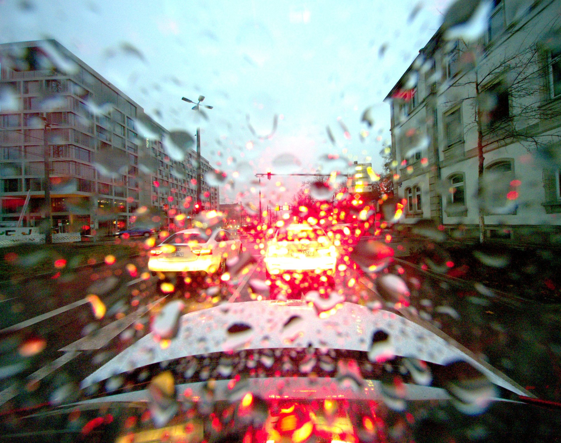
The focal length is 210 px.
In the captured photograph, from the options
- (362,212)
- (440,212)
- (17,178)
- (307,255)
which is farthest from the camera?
(362,212)

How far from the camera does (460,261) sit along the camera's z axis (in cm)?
577

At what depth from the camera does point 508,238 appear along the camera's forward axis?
915 cm

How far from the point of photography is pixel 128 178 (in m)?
53.9

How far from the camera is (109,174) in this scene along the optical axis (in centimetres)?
4821

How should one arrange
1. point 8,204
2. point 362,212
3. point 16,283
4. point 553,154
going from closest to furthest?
1. point 16,283
2. point 553,154
3. point 8,204
4. point 362,212

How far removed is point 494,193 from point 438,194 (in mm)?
3139

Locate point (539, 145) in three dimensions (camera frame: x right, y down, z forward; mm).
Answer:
(9608, -2805, 7917)

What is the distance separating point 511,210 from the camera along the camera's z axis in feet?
29.6

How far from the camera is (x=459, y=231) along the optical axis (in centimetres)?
1212

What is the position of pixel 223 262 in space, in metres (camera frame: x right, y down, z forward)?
(-1.79, 1.23, 6.16)

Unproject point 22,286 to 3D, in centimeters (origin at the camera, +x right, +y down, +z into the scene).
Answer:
(-676, 169, 541)

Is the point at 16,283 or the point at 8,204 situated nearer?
the point at 16,283

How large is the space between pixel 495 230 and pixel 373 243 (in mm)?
5618

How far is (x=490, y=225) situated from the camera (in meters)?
9.97

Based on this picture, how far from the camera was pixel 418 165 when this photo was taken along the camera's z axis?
15.0m

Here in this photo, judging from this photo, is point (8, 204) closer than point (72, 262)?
No

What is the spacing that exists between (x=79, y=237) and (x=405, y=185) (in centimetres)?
3269

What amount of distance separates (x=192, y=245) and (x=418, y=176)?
15821mm

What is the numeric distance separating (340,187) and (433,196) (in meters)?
6.07

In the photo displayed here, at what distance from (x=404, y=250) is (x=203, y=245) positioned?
27.9 ft

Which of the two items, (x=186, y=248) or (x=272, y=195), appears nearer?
(x=186, y=248)

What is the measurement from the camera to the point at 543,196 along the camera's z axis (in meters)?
7.89
